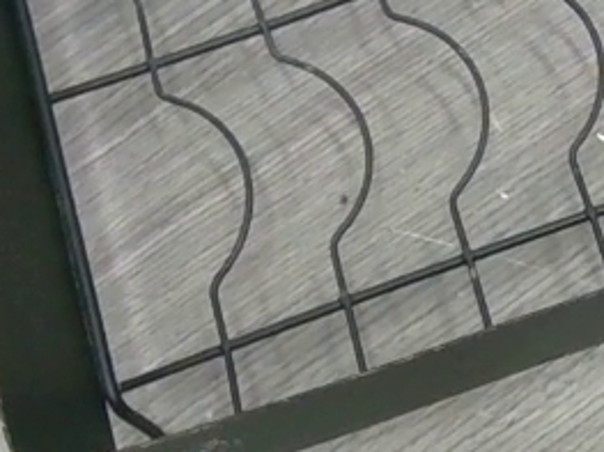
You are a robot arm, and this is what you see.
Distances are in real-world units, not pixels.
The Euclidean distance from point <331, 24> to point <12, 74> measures 9 cm.
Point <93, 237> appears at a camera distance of 33 cm.
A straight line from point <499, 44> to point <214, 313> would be 12 cm long.
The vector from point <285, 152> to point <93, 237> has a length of 6 cm.
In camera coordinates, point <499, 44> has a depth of 31 cm.
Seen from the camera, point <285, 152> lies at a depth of 32 cm.
